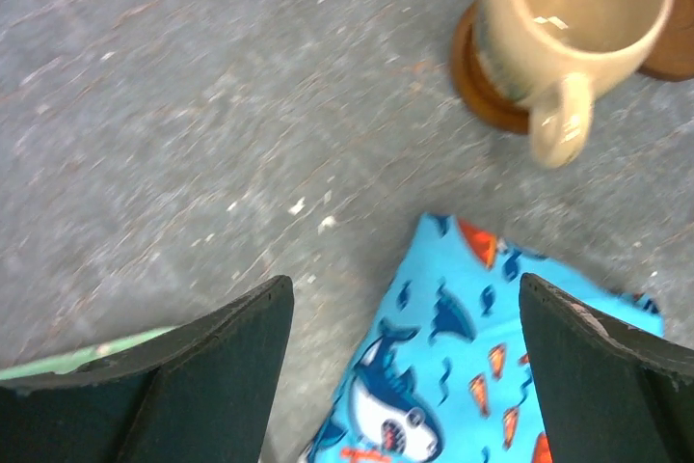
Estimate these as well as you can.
(1) How far from the tips of my gripper is the beige mug? I need it in cm. Number only.
Solution: 14.7
